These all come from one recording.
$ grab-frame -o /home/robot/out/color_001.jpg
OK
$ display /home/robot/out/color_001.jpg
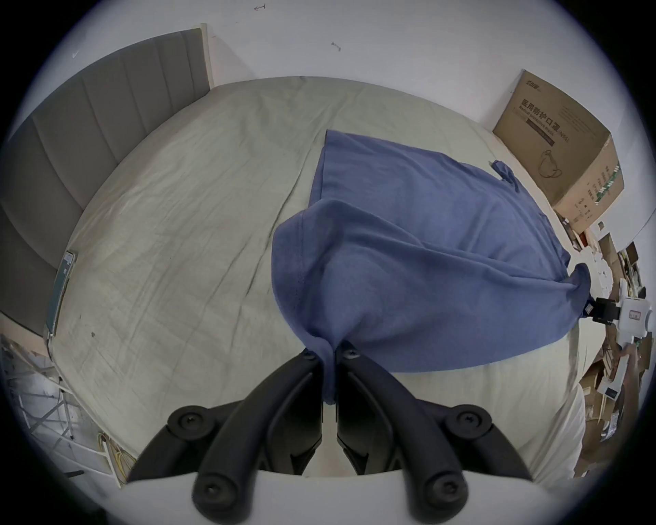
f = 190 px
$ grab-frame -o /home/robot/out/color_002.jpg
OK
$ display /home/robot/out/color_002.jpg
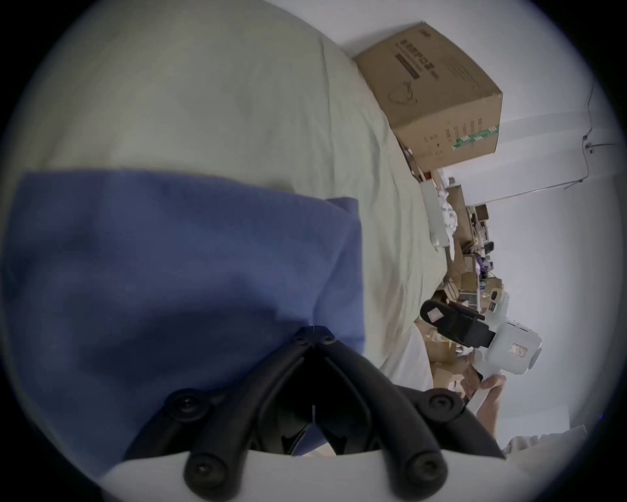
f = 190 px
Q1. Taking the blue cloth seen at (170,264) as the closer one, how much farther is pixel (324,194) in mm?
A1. 104 mm.

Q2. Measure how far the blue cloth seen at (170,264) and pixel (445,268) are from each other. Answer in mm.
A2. 996 mm.

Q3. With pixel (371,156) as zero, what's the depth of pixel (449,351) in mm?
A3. 1303 mm.

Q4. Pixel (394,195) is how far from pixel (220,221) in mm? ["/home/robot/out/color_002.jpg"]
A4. 349 mm.

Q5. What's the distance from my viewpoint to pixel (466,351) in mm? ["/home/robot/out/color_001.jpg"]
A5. 147 mm.

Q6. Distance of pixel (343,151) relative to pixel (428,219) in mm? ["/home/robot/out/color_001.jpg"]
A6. 162 mm.

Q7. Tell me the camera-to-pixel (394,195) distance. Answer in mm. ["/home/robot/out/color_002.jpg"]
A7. 350 mm.

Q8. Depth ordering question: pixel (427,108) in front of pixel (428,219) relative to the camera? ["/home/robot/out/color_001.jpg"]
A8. No.

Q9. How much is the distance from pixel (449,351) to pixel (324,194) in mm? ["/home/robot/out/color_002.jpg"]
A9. 2469 mm.

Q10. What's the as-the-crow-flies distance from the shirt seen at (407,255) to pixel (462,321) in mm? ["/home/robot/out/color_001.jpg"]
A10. 89 mm.

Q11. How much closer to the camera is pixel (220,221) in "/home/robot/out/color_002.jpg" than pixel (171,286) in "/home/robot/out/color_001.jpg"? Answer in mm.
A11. 53 mm.

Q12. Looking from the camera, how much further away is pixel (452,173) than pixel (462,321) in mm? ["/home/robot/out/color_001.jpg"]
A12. 113 mm.

